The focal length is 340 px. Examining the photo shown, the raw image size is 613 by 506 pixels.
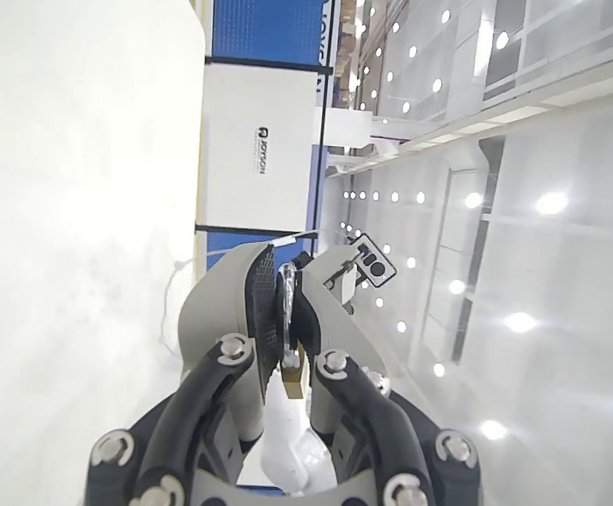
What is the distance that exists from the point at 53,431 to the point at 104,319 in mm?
113

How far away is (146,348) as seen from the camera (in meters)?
0.48

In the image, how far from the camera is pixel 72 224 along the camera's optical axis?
27.3 cm

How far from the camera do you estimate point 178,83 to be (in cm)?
50.7

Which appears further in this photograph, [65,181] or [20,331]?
[65,181]

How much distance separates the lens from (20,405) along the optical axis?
21.8 centimetres

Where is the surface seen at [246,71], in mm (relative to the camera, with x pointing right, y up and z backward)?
(-497, 1493, -2860)

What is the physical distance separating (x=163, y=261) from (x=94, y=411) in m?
0.24

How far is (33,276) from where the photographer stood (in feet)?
0.74

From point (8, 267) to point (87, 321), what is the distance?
0.12m

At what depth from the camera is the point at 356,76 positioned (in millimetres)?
8329

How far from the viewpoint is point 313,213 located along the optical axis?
124.78 inches

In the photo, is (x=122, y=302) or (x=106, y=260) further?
(x=122, y=302)

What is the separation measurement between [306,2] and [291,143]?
3.517 ft

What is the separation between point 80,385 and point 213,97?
3.03 m

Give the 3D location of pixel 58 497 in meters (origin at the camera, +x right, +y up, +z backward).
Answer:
(-0.228, -0.224, -0.273)

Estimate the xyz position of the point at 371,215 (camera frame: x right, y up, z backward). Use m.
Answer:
(1.603, 0.923, -8.561)

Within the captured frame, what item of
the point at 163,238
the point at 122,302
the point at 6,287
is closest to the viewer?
the point at 6,287

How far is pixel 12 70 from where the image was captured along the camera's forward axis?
194 millimetres

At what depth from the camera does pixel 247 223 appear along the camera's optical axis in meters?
3.12

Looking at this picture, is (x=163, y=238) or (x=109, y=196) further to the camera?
(x=163, y=238)

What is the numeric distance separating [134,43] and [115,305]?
27.9cm

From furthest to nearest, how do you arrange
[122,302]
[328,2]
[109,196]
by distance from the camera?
[328,2] > [122,302] > [109,196]
